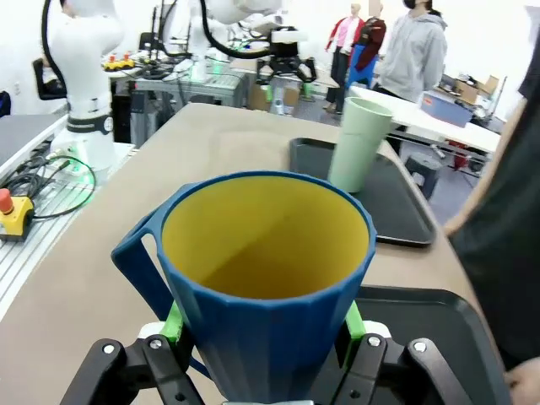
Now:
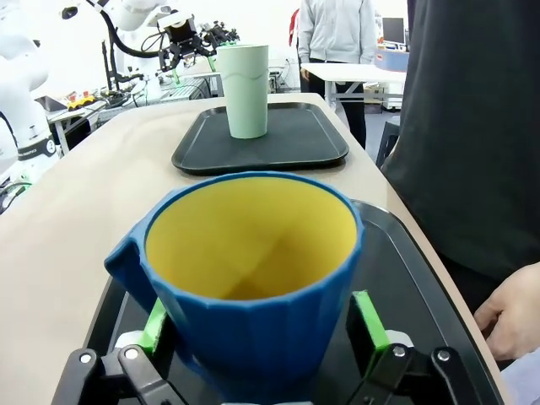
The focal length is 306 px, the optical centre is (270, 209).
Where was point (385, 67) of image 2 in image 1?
[432, 114]
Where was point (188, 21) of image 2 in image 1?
[297, 41]
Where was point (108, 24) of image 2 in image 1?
[201, 10]
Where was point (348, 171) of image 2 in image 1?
[437, 255]
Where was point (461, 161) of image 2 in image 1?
[529, 284]
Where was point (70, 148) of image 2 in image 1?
hidden
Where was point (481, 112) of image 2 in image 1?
out of view
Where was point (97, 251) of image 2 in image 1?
hidden
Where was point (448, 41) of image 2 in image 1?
out of view
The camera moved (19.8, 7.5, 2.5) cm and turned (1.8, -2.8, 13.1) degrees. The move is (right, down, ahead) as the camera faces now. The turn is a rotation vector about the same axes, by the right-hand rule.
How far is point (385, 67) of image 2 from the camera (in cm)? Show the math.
Match in image 1: (432, 114)
Lens distortion: too large to triangulate
Estimated depth: about 138.6 cm
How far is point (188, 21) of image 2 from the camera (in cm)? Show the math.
Match in image 1: (297, 41)
Lens distortion: too large to triangulate
Estimated depth: about 60.3 cm
